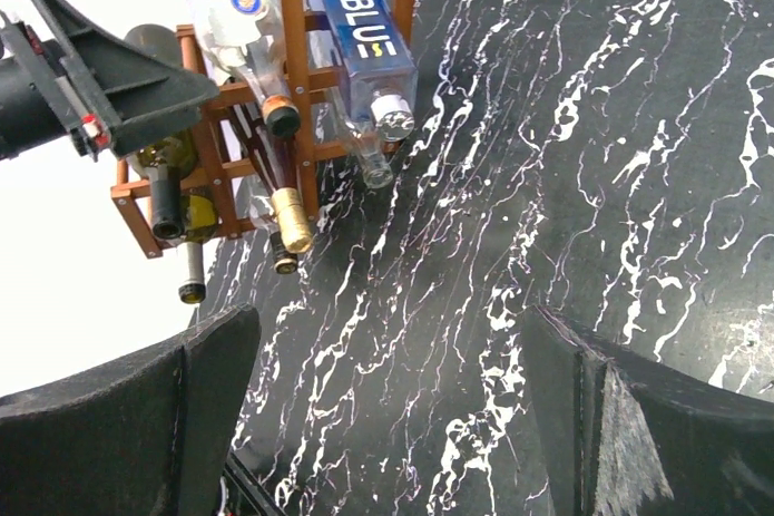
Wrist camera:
[request] If you ran np.fliplr on the photo, which side would the wine bottle at (x=236, y=9) appear on, left or right?
[reply] Right
[request] With 12 o'clock as straight ahead, which is closer to the direction of the wine bottle at (x=236, y=9) for a viewer in front of the camera looking back at it: 3 o'clock or 9 o'clock?
[reply] 3 o'clock
